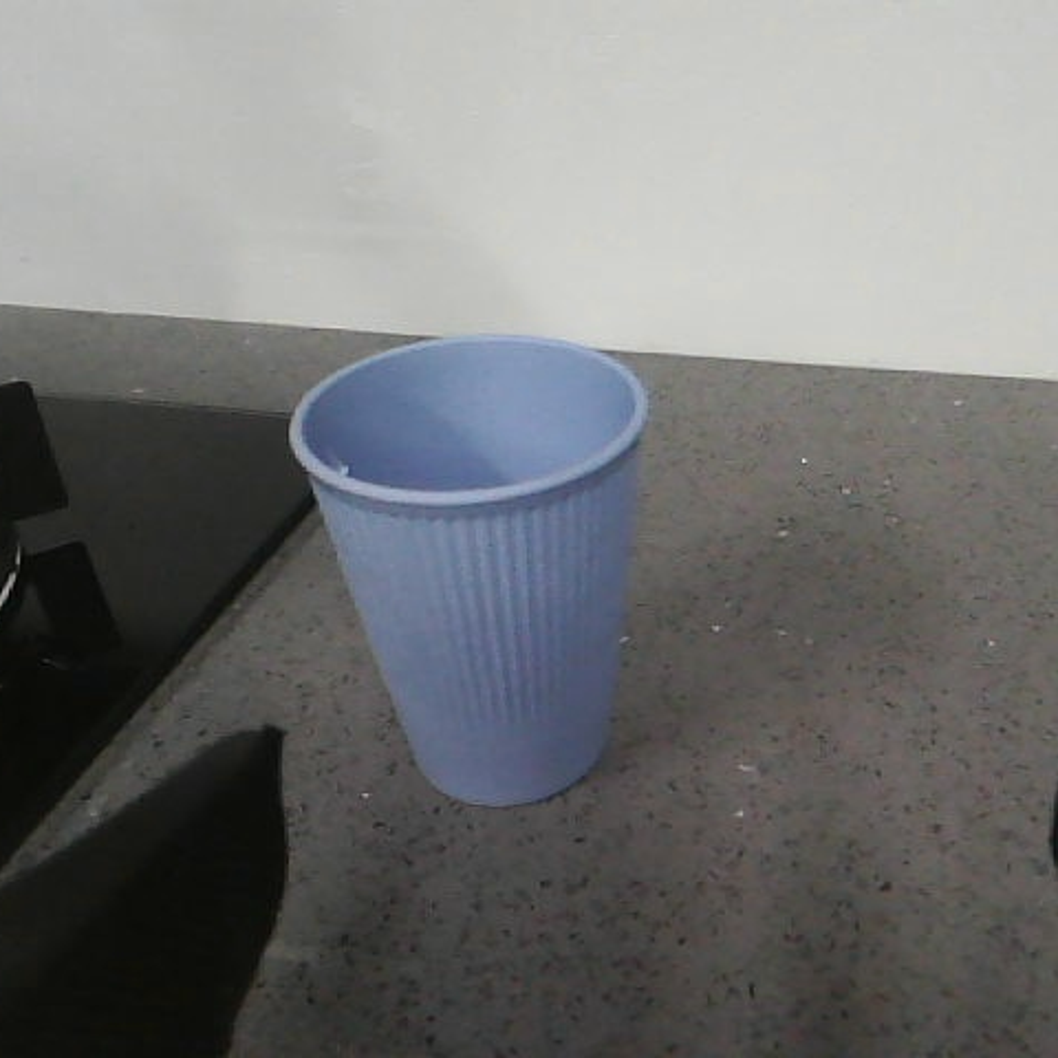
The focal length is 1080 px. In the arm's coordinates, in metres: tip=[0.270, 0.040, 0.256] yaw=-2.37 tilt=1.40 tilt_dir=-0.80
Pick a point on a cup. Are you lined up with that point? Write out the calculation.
Cup: at (468, 463)
Going straight down, the gripper lands: below the image
Gap right in the image ≈ -0.057 m
Gap up in the image ≈ 0.175 m
Image right, in the arm's axes = (cos(yaw), sin(yaw)) = (cos(-2.37), sin(-2.37)) = (-0.717, -0.697)
Image up, in the arm's axes = (-sin(yaw), cos(yaw)) = (0.697, -0.717)
Move = gap right * image right + gap up * image up = -0.057 * (-0.717, -0.697) + 0.175 * (0.697, -0.717) = (0.163, -0.086) m
Target = tip + move = (0.270, 0.040) + (0.163, -0.086) = (0.433, -0.046) m
Distance to move = sqrt(0.163^2 + (-0.086)^2) = 0.184 m
Lined up (within 0.02 m)? 0.184 >= 0.02, so no
